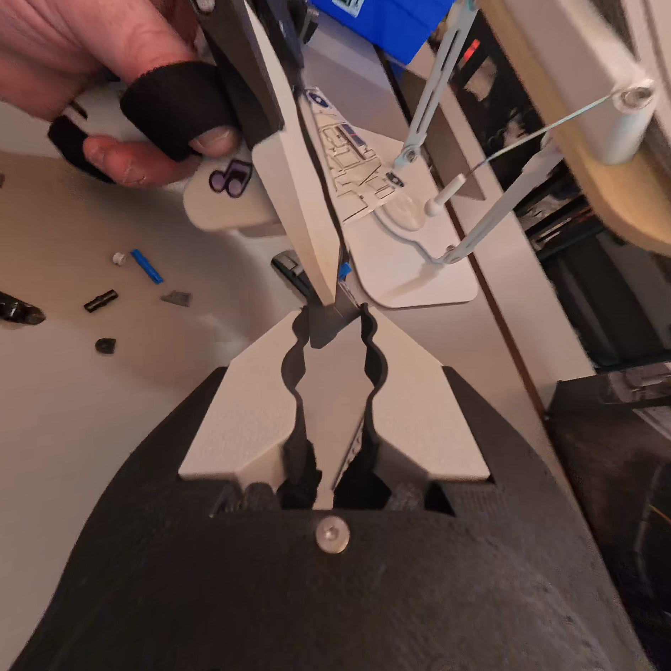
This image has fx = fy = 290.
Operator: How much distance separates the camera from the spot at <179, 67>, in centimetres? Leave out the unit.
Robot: 9.3
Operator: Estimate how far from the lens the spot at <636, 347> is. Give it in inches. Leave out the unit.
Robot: 34.9
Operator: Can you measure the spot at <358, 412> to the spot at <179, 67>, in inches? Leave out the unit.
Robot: 7.8
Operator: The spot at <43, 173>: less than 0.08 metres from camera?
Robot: No.
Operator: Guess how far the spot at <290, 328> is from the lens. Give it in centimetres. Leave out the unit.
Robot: 11.3
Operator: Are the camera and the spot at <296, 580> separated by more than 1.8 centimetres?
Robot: Yes.
